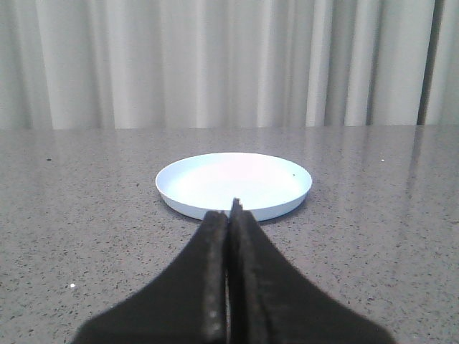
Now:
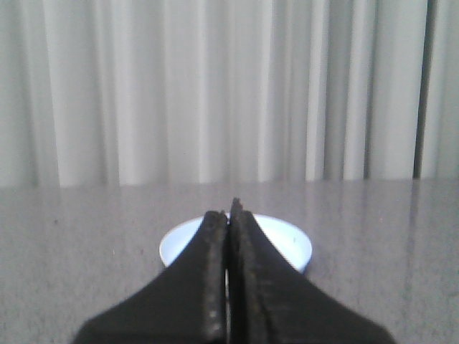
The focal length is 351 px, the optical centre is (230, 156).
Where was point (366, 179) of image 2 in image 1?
[368, 125]
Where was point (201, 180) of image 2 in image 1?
[198, 126]
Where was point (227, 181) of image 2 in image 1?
[226, 126]
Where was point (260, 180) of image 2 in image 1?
[259, 126]
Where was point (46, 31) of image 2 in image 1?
out of view
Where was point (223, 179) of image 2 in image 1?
[221, 124]
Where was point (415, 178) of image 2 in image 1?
[419, 124]
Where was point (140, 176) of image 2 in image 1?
[135, 120]
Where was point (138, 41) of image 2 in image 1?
out of view
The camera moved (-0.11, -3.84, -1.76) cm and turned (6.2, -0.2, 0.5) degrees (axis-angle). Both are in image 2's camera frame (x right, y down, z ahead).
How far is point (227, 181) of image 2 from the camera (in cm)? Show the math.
In image 1: (226, 126)
Lens distortion: small
Without the rotation = (226, 126) rotated by (-6.2, 0.2, -0.5) degrees = (227, 164)
Disparity in y = 164 − 181 = -17 px
Pixels from centre = 164 − 156 = 8 px
Depth = (focal length × move down − pixels from centre × move ahead) / disparity = (351 × (-3.84) − 8 × (-1.76)) / (-17) = (-1347.84 − (-14.08)) / (-17) = -1333.76 / (-17) = 78.5 cm
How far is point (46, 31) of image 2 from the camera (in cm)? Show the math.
In image 1: out of view, so can't triangulate
Estimated depth ≈ 70.7 cm
